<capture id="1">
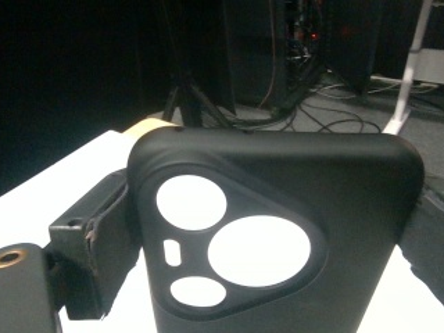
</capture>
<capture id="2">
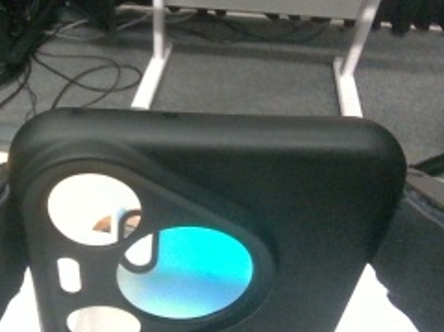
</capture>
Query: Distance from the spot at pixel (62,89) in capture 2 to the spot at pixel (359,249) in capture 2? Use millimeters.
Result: About 1588 mm.
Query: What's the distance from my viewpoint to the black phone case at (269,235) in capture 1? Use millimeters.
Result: 81 mm or so.
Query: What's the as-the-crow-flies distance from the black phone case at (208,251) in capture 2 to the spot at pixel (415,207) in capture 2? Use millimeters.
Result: Close to 40 mm.
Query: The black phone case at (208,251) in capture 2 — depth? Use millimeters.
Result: Looks like 84 mm.
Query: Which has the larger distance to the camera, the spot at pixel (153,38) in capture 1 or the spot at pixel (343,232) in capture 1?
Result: The spot at pixel (153,38) in capture 1, by depth.
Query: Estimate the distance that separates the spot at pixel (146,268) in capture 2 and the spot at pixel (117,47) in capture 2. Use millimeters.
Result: My estimate is 1814 mm.
